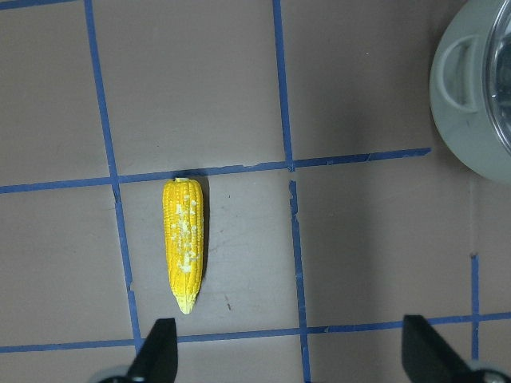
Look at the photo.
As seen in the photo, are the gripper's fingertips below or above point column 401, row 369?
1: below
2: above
2

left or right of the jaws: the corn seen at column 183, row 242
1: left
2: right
1

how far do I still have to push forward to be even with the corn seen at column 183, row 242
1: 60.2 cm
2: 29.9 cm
2

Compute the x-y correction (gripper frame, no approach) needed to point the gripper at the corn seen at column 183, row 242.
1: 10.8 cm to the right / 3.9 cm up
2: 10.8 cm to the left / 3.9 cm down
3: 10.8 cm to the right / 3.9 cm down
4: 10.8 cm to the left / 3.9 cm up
2

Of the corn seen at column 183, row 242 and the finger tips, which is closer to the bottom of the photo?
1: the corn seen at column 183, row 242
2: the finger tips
2

